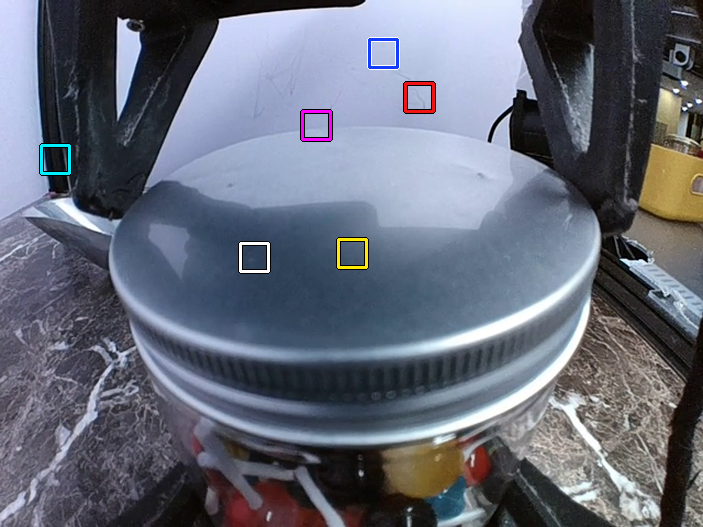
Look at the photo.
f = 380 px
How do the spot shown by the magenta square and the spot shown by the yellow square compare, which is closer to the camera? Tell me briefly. The spot shown by the yellow square sits closer.
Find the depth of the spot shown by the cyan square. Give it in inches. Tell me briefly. 21.4 in from the camera.
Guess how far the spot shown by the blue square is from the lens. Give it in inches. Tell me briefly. I'd say 20.9 in.
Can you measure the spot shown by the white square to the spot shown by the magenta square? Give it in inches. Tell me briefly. My estimate is 22.6 in.
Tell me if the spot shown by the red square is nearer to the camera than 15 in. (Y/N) N
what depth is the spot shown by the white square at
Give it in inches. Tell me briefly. The camera is 1.8 in from the spot shown by the white square.
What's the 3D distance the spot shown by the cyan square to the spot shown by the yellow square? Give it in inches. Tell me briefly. Looks like 29.7 in.
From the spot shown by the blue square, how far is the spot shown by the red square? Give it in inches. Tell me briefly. approx 3.6 in
